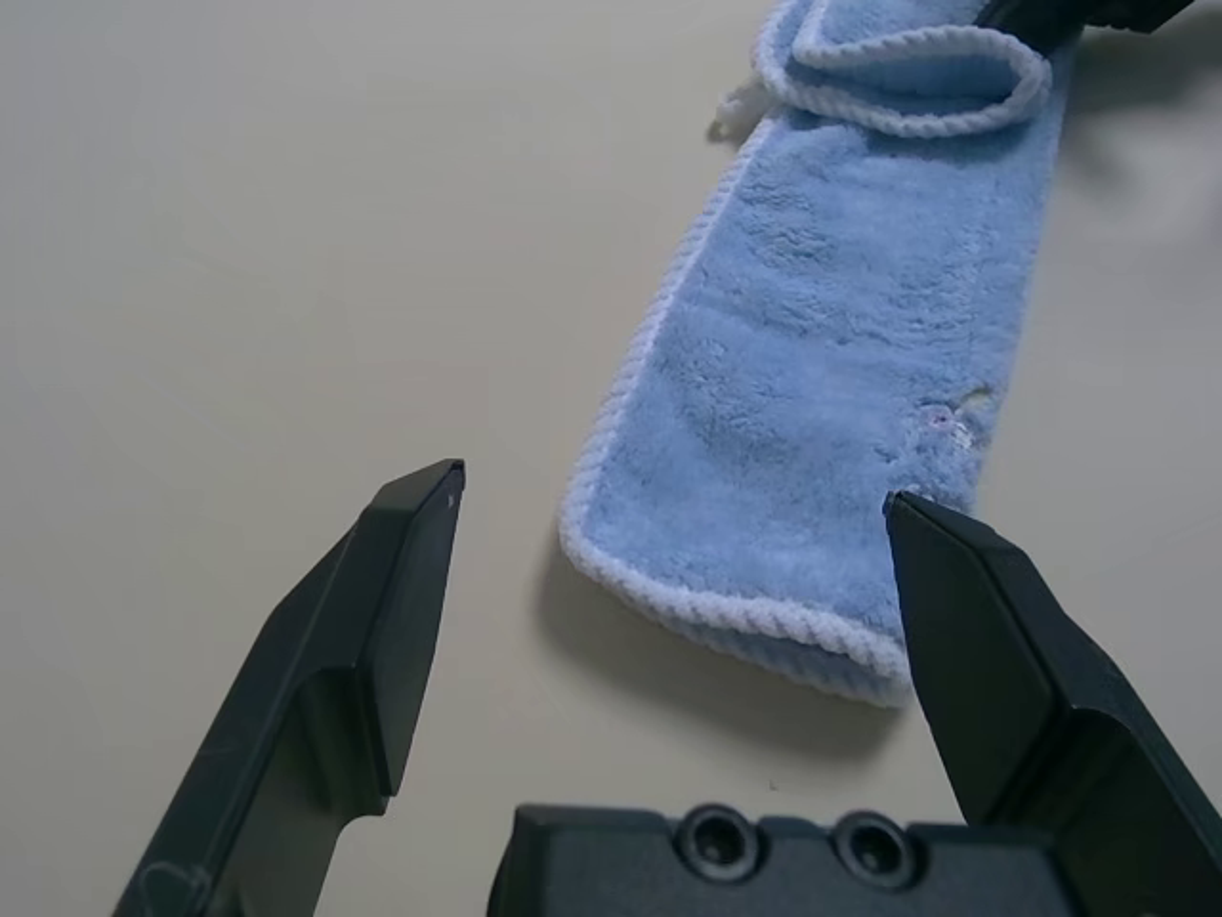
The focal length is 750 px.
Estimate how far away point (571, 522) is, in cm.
20.8
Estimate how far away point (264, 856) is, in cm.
6.8
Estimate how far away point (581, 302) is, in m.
0.27
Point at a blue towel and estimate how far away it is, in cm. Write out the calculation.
Pixel: (816, 367)
Edges: (671, 271), (1007, 380)
Size in pixels = sqrt((1007 - 671)**2 + (380 - 271)**2) = 353 px
Physical size ~ 11.3 cm
Depth = focal length * physical size / size in pixels = 750 * 11.3 / 353 = 24.0 cm
